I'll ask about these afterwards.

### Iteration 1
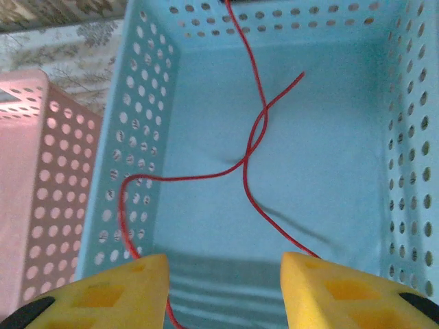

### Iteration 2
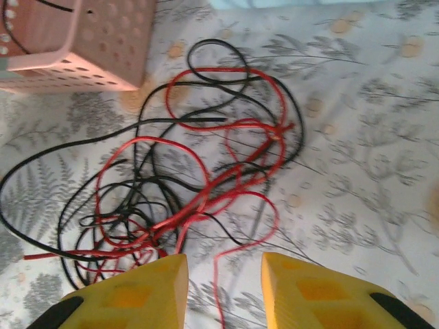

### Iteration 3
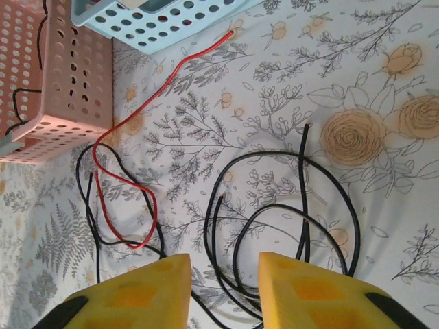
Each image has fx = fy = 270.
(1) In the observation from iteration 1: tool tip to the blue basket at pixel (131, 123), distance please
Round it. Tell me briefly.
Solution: 16 cm.
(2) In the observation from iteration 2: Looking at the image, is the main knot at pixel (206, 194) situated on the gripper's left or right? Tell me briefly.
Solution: My answer: left.
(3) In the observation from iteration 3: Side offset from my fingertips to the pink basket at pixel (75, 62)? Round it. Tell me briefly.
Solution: Best guess: 15 cm to the left.
